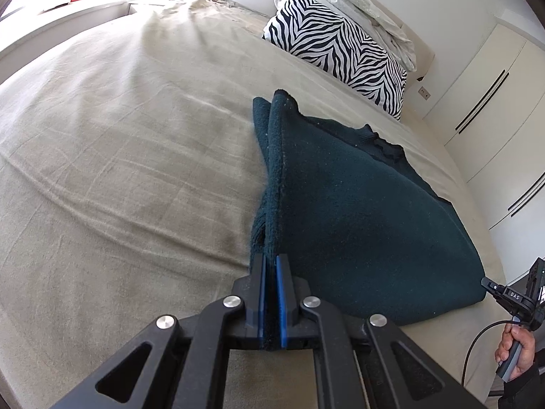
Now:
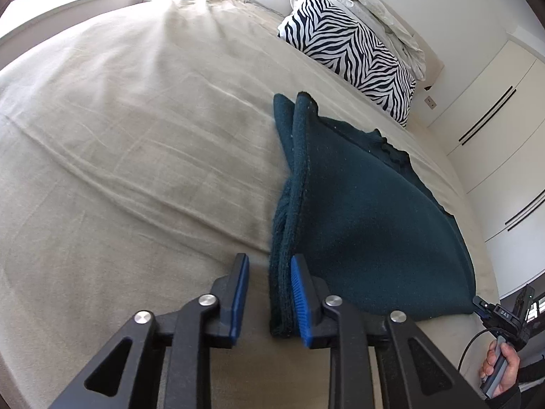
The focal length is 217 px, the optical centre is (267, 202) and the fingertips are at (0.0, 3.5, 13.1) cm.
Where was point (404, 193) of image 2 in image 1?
[395, 185]
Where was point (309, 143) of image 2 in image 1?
[285, 140]
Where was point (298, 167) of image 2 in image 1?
[272, 164]
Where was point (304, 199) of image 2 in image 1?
[282, 195]
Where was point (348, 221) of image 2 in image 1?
[331, 218]
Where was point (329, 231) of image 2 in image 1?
[312, 228]
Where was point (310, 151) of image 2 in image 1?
[286, 146]
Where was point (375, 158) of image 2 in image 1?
[362, 152]
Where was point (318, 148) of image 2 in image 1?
[297, 143]
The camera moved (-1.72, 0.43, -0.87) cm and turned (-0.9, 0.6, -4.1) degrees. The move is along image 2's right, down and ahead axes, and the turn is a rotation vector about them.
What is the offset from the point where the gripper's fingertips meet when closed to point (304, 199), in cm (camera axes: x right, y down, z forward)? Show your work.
Same point in image 1: (282, 195)
Lens distortion: small
Corrected for the turn = (282, 195) rotated by (0.9, -0.6, 4.1) degrees = (280, 193)
Disparity in x = 280 - 304 = -24 px
Pixels from centre = 280 - 267 = 13 px
Depth = (focal length * move right - pixels from centre * move ahead) / disparity = (217 * (-1.72) - 13 * (-0.87)) / (-24) = (-373.24 - (-11.31)) / (-24) = -361.93 / (-24) = 15.1 cm
Right of the camera = (x - centre x) * depth / focal length = (304 - 267) * 15.1 / 217 = 2.6 cm
Down from the camera = (y - centre y) * depth / focal length = (199 - 202) * 15.1 / 217 = -0.2 cm
From the fingertips = (right, down, depth) - fingertips = (2.6, -0.2, 15.1) - (0.0, 3.5, 13.1) = (2.6, -3.7, 2.0) cm
Between the fingers? no
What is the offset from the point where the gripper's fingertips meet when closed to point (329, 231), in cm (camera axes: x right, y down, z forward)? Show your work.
Same point in image 1: (312, 228)
Lens distortion: small
Corrected for the turn = (312, 228) rotated by (0.9, -0.6, 4.1) degrees = (308, 228)
Disparity in x = 308 - 329 = -21 px
Pixels from centre = 308 - 267 = 41 px
Depth = (focal length * move right - pixels from centre * move ahead) / disparity = (217 * (-1.72) - 41 * (-0.87)) / (-21) = (-373.24 - (-35.67)) / (-21) = -337.57 / (-21) = 16.1 cm
Right of the camera = (x - centre x) * depth / focal length = (329 - 267) * 16.1 / 217 = 4.6 cm
Down from the camera = (y - centre y) * depth / focal length = (231 - 202) * 16.1 / 217 = 2.2 cm
From the fingertips = (right, down, depth) - fingertips = (4.6, 2.2, 16.1) - (0.0, 3.5, 13.1) = (4.6, -1.3, 3.0) cm
Between the fingers? no
